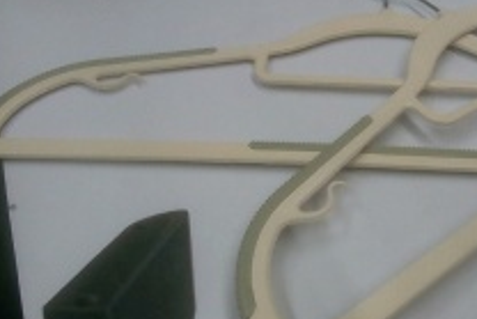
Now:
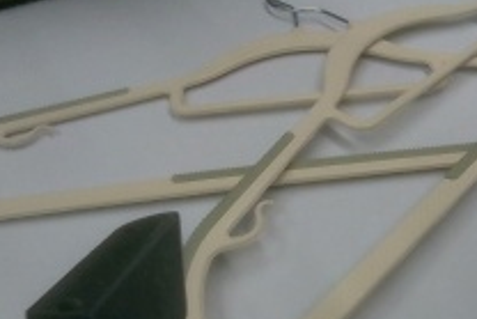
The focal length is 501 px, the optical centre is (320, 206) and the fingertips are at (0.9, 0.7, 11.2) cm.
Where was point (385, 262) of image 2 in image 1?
[447, 260]
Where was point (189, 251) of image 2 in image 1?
[260, 218]
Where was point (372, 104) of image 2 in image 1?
[453, 99]
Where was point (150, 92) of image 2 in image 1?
[235, 55]
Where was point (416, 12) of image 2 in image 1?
out of view
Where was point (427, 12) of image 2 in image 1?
out of view
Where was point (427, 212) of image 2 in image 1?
out of view
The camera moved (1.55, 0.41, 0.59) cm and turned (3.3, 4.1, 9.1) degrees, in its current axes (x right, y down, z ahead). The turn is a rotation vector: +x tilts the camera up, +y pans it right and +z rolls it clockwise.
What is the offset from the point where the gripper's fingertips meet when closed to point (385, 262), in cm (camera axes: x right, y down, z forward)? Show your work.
In image 1: (447, 260)
Lens distortion: small
Without the rotation = (447, 260) rotated by (-3.3, -4.1, -9.1) degrees = (419, 270)
Disparity in x = 419 - 385 = 34 px
Pixels from centre = 419 - 320 = 99 px
Depth = (focal length · move right - pixels from centre · move ahead) / disparity = (501 · 1.55 - 99 · 0.59) / 34 = (776.55 - 58.41) / 34 = 718.14 / 34 = 21.1 cm
Right of the camera = (x - centre x) · depth / focal length = (385 - 320) · 21.1 / 501 = 2.7 cm
Down from the camera = (y - centre y) · depth / focal length = (262 - 206) · 21.1 / 501 = 2.4 cm
From the fingertips = (right, down, depth) - fingertips = (2.7, 2.4, 21.1) - (0.9, 0.7, 11.2) = (1.8, 1.7, 9.9) cm
Between the fingers? no
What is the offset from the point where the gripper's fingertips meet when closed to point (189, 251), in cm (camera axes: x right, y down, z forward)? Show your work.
In image 1: (260, 218)
Lens distortion: small
Without the rotation = (260, 218) rotated by (-3.3, -4.1, -9.1) degrees = (228, 259)
Disparity in x = 228 - 189 = 39 px
Pixels from centre = 228 - 320 = -92 px
Depth = (focal length · move right - pixels from centre · move ahead) / disparity = (501 · 1.55 - (-92) · 0.59) / 39 = (776.55 - (-54.28)) / 39 = 830.83 / 39 = 21.3 cm
Right of the camera = (x - centre x) · depth / focal length = (189 - 320) · 21.3 / 501 = -5.6 cm
Down from the camera = (y - centre y) · depth / focal length = (251 - 206) · 21.3 / 501 = 1.9 cm
From the fingertips = (right, down, depth) - fingertips = (-5.6, 1.9, 21.3) - (0.9, 0.7, 11.2) = (-6.5, 1.2, 10.1) cm
Between the fingers? no
